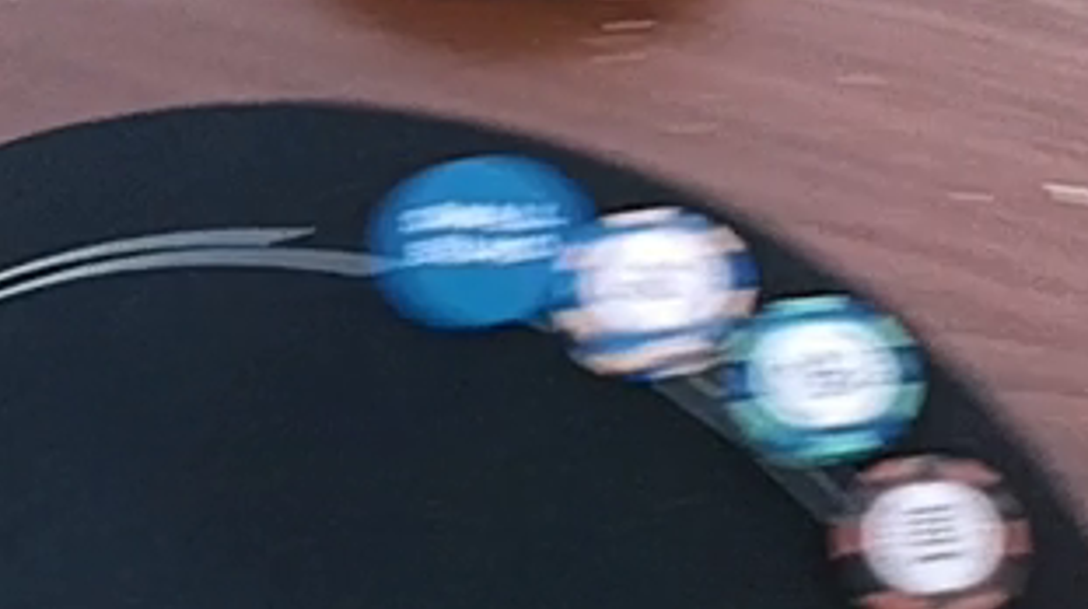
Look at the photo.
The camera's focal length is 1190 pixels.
How wide do my fingers need to spread to hold the blue disc located at column 470, row 236? Use inches. Around 1.9 inches.
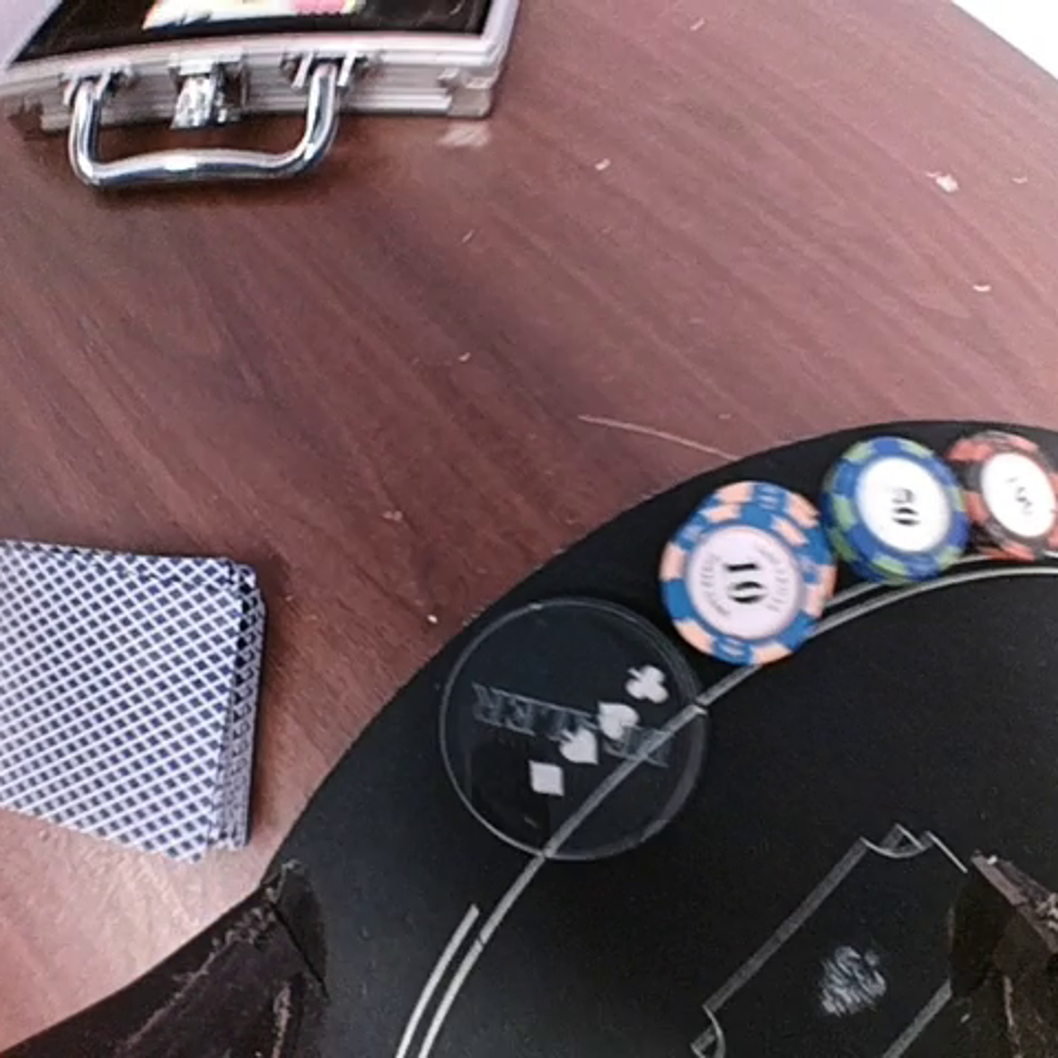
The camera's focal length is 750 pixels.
How wide do my fingers need to spread to hold the blue marker disc located at column 746, row 567? Use inches. Around 1.6 inches.
